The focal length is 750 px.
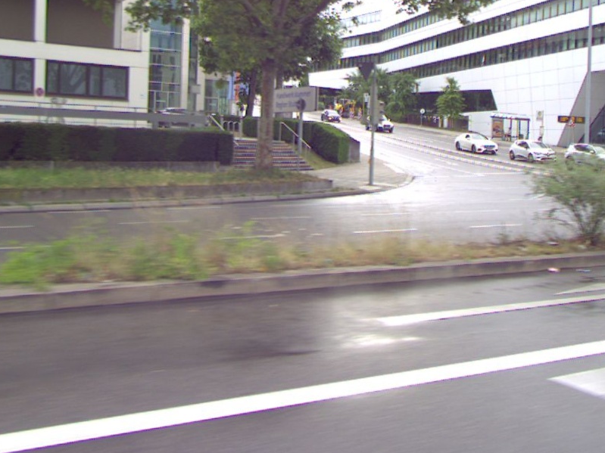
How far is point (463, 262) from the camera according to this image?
9.41m

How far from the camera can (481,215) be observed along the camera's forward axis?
57.3 feet

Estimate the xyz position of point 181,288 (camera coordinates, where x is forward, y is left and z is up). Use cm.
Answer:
(746, 120, -59)

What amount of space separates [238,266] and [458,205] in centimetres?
1318

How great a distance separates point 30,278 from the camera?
7175mm

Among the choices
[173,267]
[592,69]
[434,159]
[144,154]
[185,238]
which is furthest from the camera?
[592,69]

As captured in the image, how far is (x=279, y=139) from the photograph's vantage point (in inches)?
1501

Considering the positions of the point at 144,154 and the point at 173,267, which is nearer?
the point at 173,267

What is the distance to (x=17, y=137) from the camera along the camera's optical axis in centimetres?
2488

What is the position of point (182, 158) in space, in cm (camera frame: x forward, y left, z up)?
(2836, 457, 252)

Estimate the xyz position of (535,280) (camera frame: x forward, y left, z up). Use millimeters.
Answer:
(9205, -2849, -619)

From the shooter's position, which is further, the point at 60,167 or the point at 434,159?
the point at 434,159

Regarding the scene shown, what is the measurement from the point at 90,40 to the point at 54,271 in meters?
32.2

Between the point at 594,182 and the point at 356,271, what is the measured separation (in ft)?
15.6

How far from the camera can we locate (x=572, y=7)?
238 feet

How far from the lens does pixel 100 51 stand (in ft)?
117

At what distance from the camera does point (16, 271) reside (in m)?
7.30

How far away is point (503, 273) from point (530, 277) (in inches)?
13.1

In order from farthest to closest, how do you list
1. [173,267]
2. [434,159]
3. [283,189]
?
[434,159]
[283,189]
[173,267]

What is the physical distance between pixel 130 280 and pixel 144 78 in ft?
102

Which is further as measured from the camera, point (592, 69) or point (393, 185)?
point (592, 69)

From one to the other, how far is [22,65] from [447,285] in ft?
98.5

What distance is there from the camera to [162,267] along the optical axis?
25.3 feet
